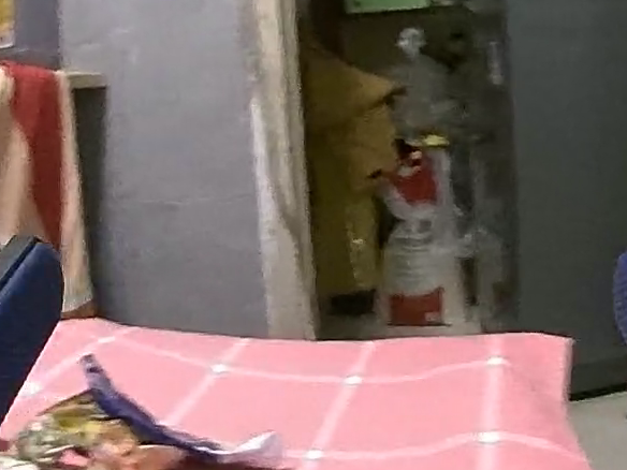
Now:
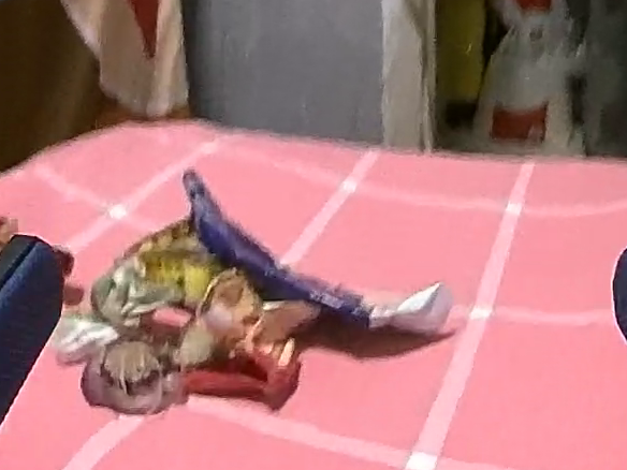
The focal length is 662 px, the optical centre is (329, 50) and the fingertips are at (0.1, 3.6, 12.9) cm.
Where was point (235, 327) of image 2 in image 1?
[119, 459]
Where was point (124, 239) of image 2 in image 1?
[38, 407]
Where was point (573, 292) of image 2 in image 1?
[396, 436]
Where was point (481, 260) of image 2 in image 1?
[320, 418]
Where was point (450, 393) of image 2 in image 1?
out of view
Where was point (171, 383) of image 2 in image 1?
out of view
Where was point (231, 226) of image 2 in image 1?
[119, 395]
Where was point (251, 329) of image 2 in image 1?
[130, 460]
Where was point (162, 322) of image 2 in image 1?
[68, 463]
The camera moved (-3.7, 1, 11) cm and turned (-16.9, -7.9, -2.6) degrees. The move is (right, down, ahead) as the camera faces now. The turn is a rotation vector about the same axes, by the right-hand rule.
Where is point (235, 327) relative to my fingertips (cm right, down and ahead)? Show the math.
Same point in image 1: (119, 459)
Lens distortion: too large to triangulate
Depth by eye ≈ 22.5 cm
Right of the camera ≈ -3.4 cm
Down from the camera ≈ 10.2 cm
From the fingertips = (right, down, depth) - fingertips = (-3.4, 10.2, 22.5) - (0.1, 3.6, 12.9) = (-3.5, 6.6, 9.6) cm
Between the fingers? no
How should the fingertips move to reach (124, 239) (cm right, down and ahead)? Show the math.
Same point in image 1: (38, 407)
Lens distortion: too large to triangulate
Depth by eye ≈ 34.5 cm
Right of the camera ≈ -11.5 cm
Down from the camera ≈ 10.6 cm
From the fingertips = (right, down, depth) - fingertips = (-11.5, 10.6, 34.5) - (0.1, 3.6, 12.9) = (-11.6, 7.0, 21.6) cm
Between the fingers? no
